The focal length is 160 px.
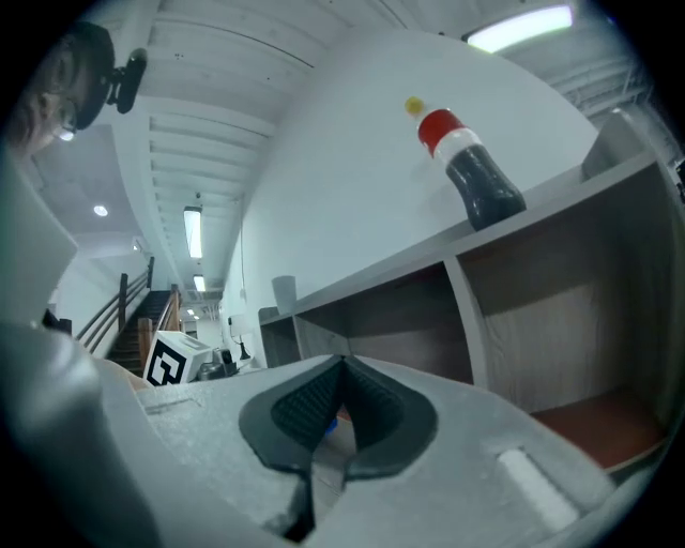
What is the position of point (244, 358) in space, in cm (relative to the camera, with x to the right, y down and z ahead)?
(-79.4, 67.4, 109.3)

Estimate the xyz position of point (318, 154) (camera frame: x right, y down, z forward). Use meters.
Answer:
(-0.094, -0.452, 0.524)

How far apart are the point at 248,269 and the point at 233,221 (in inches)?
56.62

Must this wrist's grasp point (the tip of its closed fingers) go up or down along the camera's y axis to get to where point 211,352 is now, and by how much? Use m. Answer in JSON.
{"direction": "down", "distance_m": 0.048}

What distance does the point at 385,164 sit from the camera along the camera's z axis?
32.2cm

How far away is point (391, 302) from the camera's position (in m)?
0.32

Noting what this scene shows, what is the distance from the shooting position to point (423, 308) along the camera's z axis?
0.27 m

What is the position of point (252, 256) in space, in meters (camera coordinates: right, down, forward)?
(-0.725, -0.143, 1.176)

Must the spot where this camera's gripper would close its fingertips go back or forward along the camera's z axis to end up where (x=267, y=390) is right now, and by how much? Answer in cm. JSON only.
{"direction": "back", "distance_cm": 5.2}

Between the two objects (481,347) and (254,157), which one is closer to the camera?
(481,347)

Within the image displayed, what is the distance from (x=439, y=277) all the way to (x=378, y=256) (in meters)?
0.14

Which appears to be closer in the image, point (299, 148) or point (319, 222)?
point (319, 222)

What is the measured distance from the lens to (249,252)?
1236 mm

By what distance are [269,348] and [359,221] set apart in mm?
533

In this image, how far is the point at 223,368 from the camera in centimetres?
15.7

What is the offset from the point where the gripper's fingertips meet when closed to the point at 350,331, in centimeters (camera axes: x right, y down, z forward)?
(2.5, 9.3, 29.2)

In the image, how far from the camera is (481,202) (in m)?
0.12

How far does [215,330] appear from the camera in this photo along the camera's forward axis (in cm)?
383.9

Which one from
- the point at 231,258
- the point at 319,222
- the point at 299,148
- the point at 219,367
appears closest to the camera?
the point at 219,367

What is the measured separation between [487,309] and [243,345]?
4.898 ft

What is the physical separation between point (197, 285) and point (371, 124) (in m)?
4.39

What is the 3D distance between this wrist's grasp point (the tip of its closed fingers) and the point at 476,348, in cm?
12.2

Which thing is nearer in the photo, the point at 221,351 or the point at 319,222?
the point at 221,351

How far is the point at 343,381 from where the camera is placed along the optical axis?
101mm

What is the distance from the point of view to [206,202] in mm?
1621

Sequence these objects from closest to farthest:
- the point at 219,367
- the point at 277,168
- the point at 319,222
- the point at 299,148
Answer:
1. the point at 219,367
2. the point at 319,222
3. the point at 299,148
4. the point at 277,168

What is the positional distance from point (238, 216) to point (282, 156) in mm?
1452
